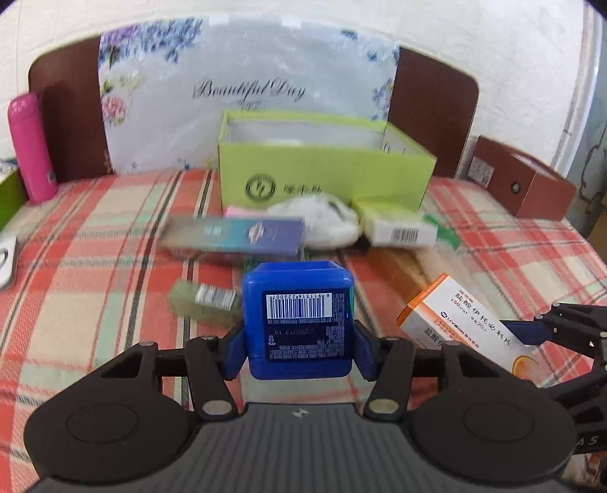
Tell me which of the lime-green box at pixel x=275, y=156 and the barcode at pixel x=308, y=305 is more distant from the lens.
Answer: That would be the lime-green box.
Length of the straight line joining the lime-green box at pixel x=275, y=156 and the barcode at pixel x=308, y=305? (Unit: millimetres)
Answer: Roughly 218 millimetres in a straight line.
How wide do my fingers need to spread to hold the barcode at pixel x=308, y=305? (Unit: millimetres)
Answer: Maybe 11 millimetres.
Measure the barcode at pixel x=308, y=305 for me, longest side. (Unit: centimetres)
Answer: I'd guess 2.9 centimetres.
